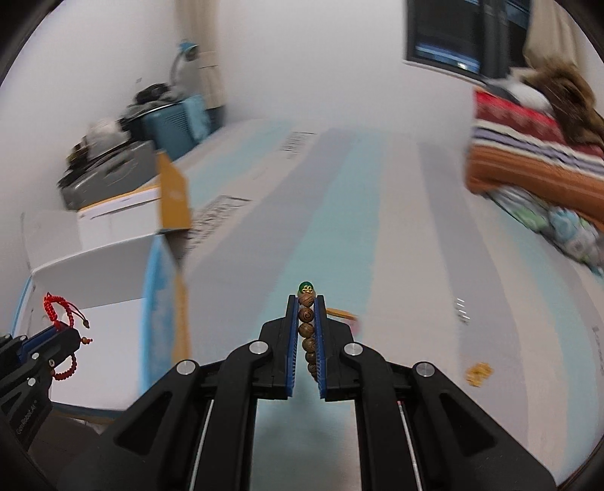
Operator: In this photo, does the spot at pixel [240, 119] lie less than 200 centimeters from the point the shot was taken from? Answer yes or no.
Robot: yes
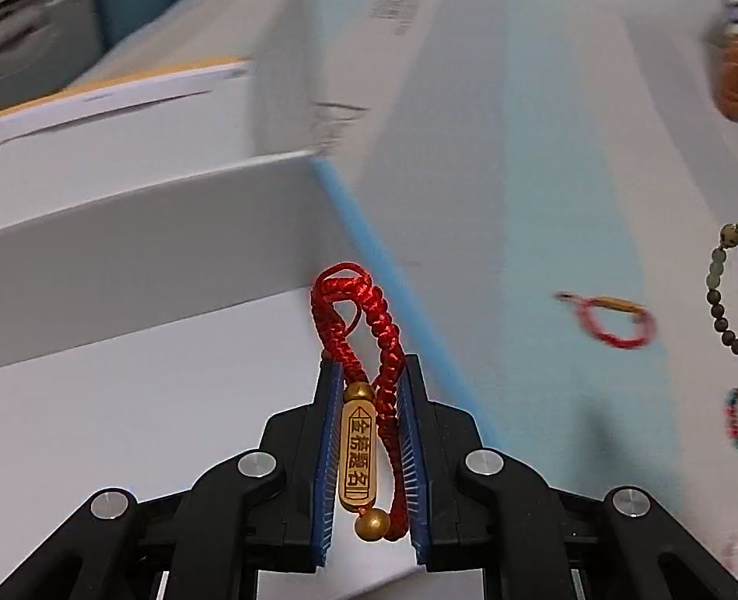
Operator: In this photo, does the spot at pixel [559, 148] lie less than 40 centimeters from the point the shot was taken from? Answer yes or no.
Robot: no
